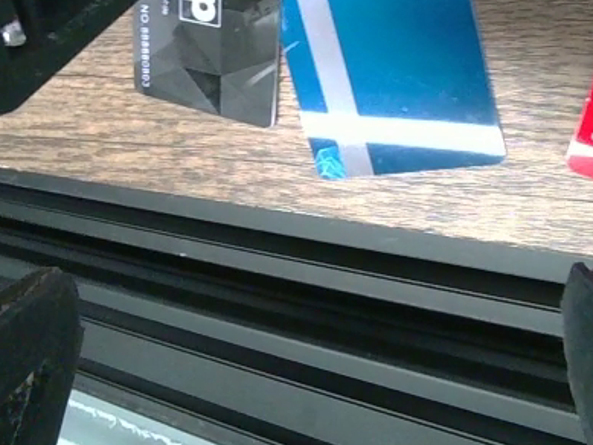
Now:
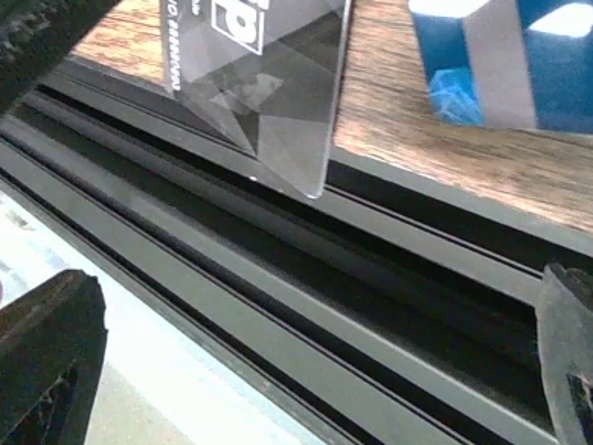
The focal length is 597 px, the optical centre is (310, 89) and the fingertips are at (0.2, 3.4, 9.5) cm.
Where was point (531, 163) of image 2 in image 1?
[373, 195]
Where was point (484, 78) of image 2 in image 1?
[344, 151]
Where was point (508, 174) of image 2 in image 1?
[361, 204]
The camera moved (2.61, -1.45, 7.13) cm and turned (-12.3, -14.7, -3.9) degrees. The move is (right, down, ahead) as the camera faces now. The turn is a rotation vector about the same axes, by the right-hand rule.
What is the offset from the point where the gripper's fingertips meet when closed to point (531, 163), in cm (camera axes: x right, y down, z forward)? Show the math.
Match in image 1: (373, 195)
Lens distortion: small
With the camera's turn undone = (373, 195) rotated by (12.3, 14.7, 3.9) degrees = (530, 77)
Shift in y = 77 - 163 = -86 px
Pixels from centre = 77 - 89 = -12 px
Depth = (focal length · move down - pixels from centre · move ahead) / shift = (597 · (-1.45) - (-12) · 7.13) / (-86) = (-865.65 - (-85.56)) / (-86) = -780.09 / (-86) = 9.1 cm
Right of the camera = (x - centre x) · depth / focal length = (531 - 310) · 9.1 / 597 = 3.4 cm
Down from the camera = (y - centre y) · depth / focal length = (163 - 89) · 9.1 / 597 = 1.1 cm
Offset = (right, down, depth) - fingertips = (3.4, 1.1, 9.1) - (0.2, 3.4, 9.5) = (3.2, -2.3, -0.4) cm
Between the fingers? no
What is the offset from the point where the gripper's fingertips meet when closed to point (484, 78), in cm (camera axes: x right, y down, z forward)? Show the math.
Match in image 1: (344, 151)
Lens distortion: small
With the camera's turn undone = (344, 151) rotated by (12.3, 14.7, 3.9) degrees = (504, 29)
Shift in y = 29 - 78 = -49 px
Pixels from centre = 29 - 89 = -60 px
Depth = (focal length · move down - pixels from centre · move ahead) / shift = (597 · (-1.45) - (-60) · 7.13) / (-49) = (-865.65 - (-427.8)) / (-49) = -437.85 / (-49) = 8.9 cm
Right of the camera = (x - centre x) · depth / focal length = (484 - 310) · 8.9 / 597 = 2.6 cm
Down from the camera = (y - centre y) · depth / focal length = (78 - 89) · 8.9 / 597 = -0.2 cm
Offset = (right, down, depth) - fingertips = (2.6, -0.2, 8.9) - (0.2, 3.4, 9.5) = (2.4, -3.6, -0.6) cm
Between the fingers? no
